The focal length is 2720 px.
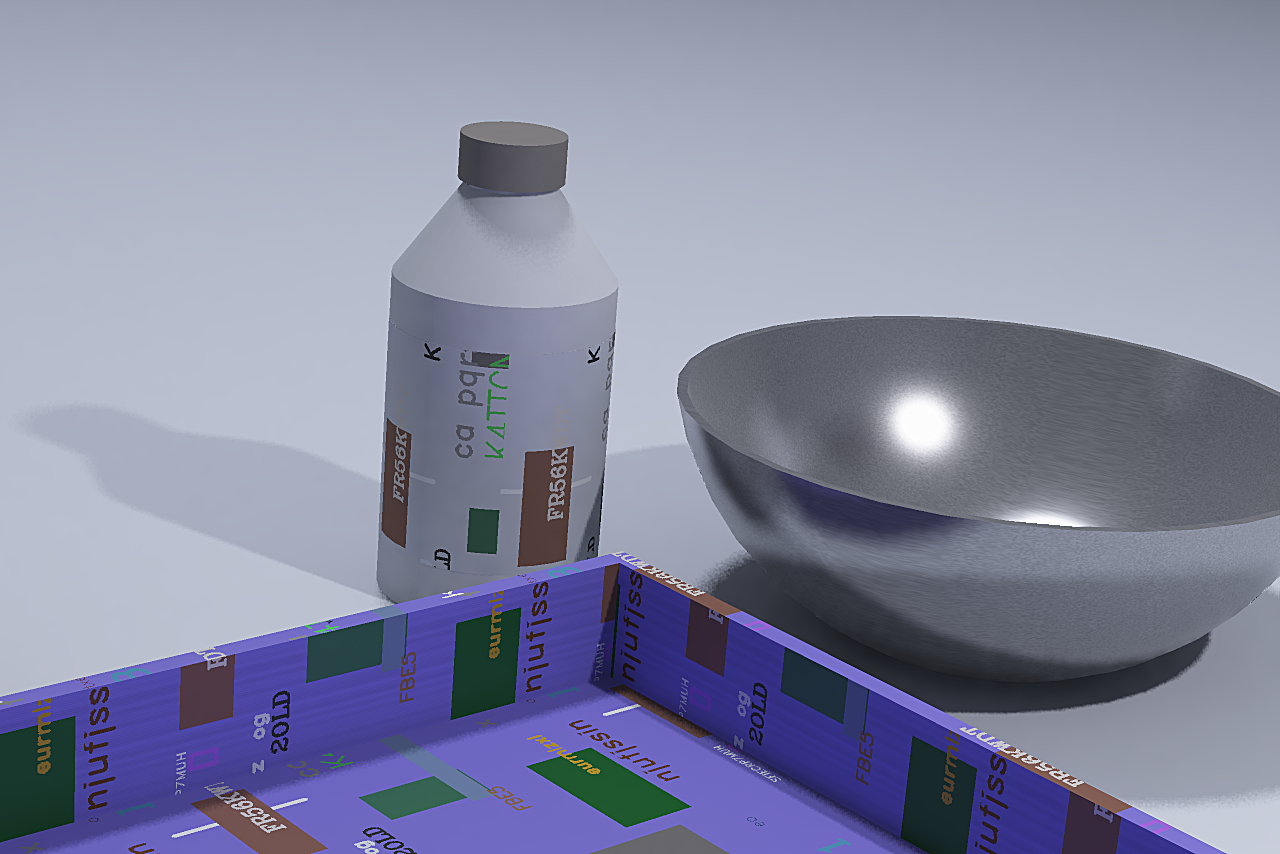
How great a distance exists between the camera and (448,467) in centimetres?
75.1

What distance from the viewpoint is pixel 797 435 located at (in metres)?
0.835

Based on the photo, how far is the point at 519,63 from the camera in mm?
1538

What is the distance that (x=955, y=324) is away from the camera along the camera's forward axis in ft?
2.818

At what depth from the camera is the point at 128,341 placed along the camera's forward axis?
98.8 cm

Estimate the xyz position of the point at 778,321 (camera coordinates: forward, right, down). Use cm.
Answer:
(107.8, 5.5, -4.2)

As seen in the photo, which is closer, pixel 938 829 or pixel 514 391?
pixel 938 829

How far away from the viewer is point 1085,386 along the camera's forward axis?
2.798 feet

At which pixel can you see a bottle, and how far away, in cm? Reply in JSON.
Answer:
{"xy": [496, 376], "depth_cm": 74.0}

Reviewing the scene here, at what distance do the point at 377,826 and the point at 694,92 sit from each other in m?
0.911

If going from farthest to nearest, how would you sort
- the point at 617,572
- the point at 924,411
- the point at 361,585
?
the point at 924,411, the point at 361,585, the point at 617,572

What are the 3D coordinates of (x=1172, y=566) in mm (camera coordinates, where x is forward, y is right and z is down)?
(695, 136, 36)

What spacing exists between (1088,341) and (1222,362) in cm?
23.6

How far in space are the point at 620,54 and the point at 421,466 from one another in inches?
34.04

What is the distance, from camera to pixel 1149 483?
83.4 cm

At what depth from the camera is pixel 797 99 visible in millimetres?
1502

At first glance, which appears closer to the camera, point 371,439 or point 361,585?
point 361,585

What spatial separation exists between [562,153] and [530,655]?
14.0 cm
